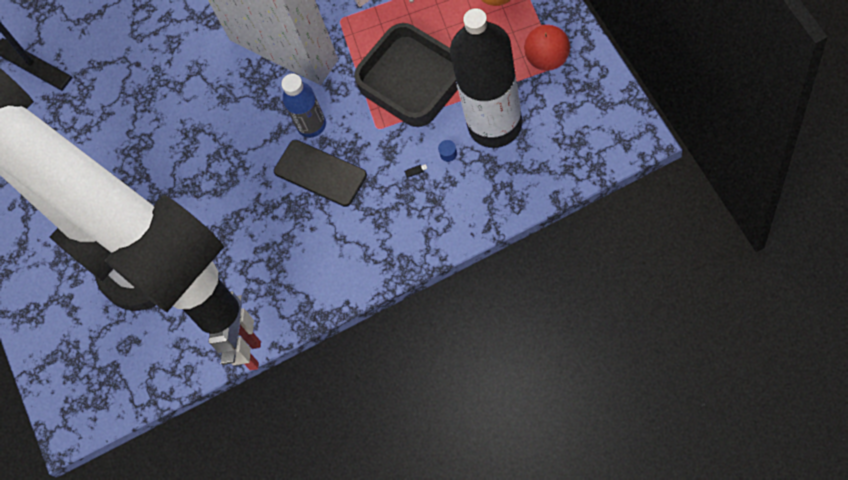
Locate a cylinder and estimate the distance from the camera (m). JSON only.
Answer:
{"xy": [447, 150], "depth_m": 1.966}

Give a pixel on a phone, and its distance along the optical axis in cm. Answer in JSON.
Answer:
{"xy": [320, 173], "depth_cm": 199.7}

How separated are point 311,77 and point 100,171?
1.945ft

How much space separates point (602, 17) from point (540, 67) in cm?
86.0

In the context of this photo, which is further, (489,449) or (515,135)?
(489,449)

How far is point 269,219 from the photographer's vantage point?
1.989 meters

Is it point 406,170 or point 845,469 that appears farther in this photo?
point 845,469

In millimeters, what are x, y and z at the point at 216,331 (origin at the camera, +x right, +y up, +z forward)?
(-271, -120, 1647)

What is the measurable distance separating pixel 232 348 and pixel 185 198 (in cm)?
43.5

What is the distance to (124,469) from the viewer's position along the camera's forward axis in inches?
101.05

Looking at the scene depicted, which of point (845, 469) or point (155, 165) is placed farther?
point (845, 469)

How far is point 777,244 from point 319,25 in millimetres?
1112

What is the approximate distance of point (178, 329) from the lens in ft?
6.364

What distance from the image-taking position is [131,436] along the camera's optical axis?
190.4 cm

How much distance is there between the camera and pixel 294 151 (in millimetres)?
2019

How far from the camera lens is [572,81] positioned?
2006 mm

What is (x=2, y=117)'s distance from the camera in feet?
4.942

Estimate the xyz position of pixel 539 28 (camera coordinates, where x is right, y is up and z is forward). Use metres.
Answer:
(0.181, 0.332, 1.978)

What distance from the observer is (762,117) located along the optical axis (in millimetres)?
2146
